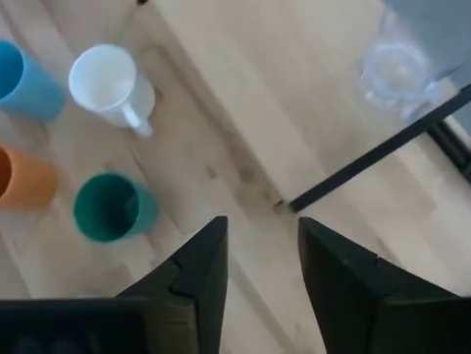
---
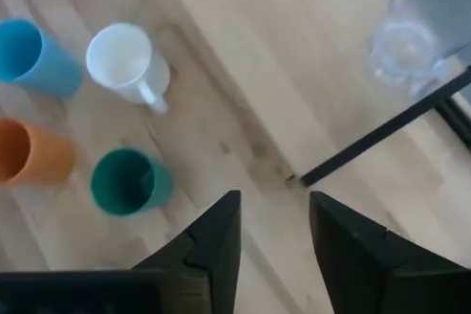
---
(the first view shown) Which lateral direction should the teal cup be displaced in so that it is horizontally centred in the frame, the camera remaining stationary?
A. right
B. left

A. right

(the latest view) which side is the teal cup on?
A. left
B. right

A. left

